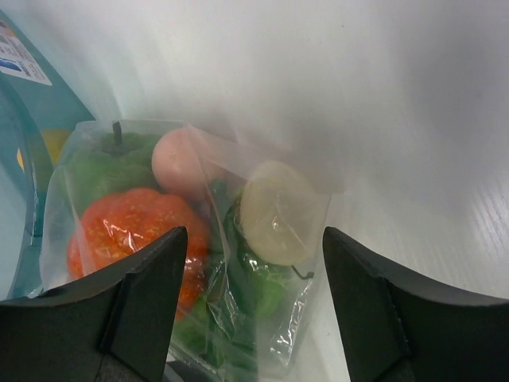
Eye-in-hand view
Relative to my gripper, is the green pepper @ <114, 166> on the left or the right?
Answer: I'd say left.
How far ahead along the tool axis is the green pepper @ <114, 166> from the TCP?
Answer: Around 1.9 in forward.
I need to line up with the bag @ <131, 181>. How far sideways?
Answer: I'd say 2.8 in to the left.
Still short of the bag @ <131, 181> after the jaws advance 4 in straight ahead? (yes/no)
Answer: no
